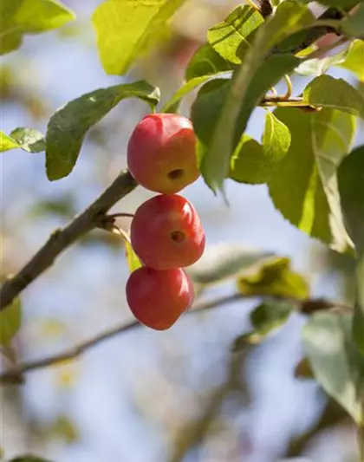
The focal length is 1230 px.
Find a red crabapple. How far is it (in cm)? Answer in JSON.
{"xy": [163, 152], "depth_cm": 41.8}
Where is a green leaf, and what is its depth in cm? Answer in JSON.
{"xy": [313, 173], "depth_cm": 55.3}
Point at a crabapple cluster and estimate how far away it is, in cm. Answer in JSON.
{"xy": [163, 219], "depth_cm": 43.6}
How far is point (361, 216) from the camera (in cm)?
44.7
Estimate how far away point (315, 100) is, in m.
0.449
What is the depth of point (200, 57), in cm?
49.4
